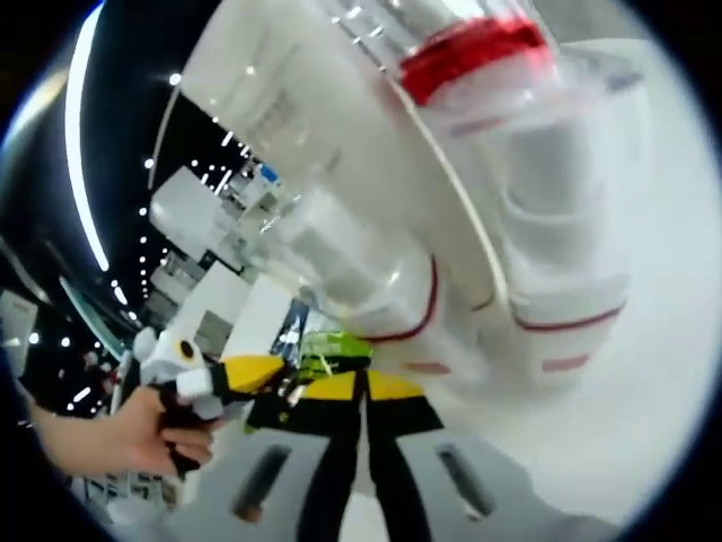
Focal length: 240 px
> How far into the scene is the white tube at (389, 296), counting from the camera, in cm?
5.0 centimeters
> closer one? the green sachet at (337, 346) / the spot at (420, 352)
the spot at (420, 352)
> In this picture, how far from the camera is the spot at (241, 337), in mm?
353 millimeters
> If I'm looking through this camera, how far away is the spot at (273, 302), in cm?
34.5 centimeters
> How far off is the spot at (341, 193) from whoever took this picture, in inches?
1.9 inches
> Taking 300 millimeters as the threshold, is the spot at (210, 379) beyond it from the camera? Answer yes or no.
no
